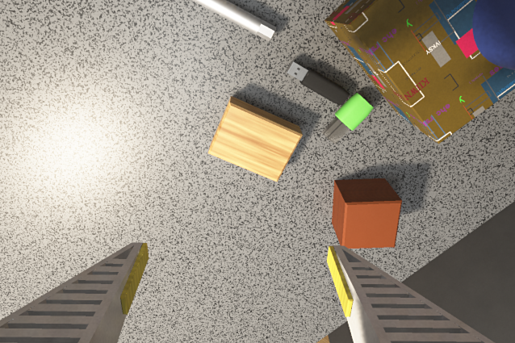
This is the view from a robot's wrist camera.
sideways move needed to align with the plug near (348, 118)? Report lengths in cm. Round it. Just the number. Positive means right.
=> 7
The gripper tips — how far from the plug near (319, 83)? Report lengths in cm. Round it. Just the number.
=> 15
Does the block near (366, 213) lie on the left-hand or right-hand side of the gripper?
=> right
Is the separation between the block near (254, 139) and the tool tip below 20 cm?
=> yes
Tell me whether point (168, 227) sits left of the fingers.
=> yes
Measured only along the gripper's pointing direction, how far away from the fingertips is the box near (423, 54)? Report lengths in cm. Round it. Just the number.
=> 9
